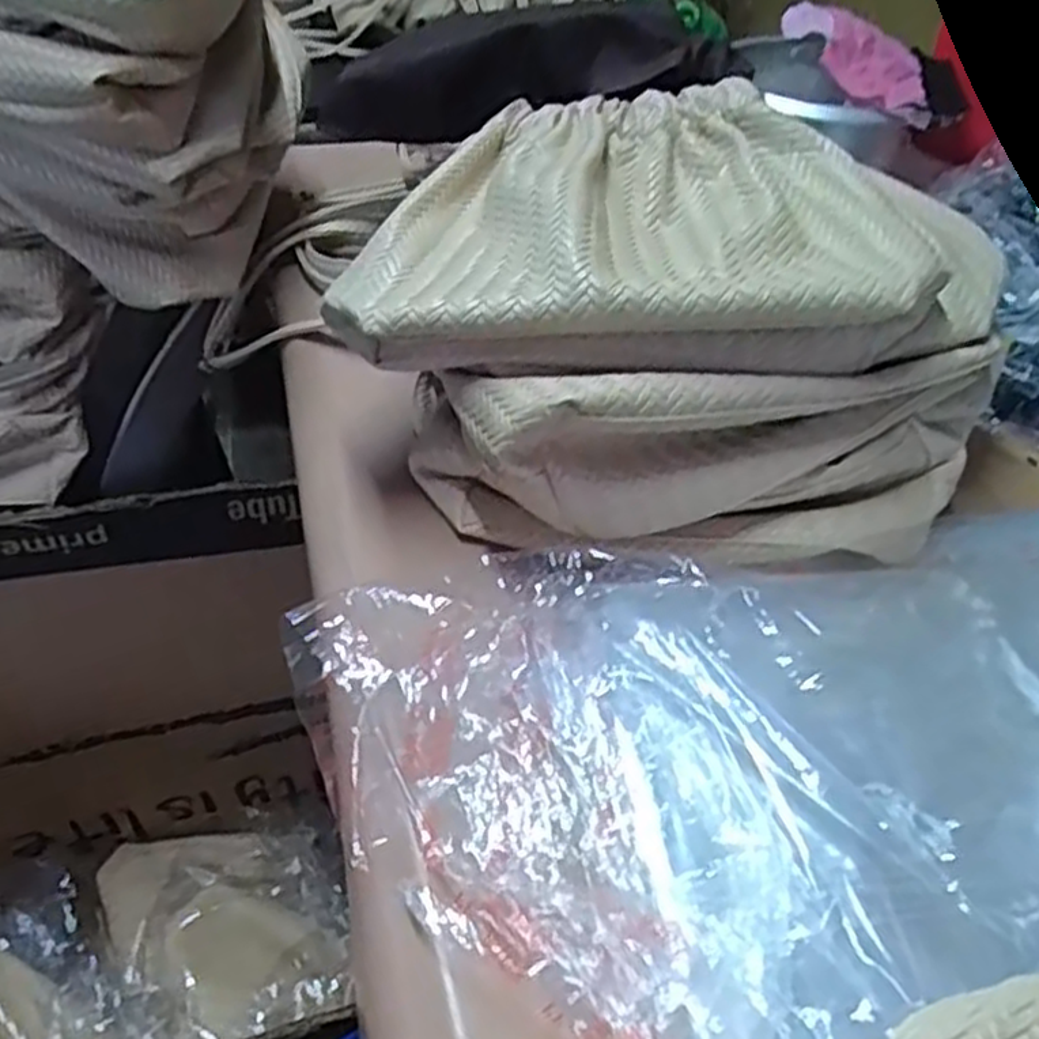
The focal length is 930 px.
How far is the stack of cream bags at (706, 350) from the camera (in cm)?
51.4
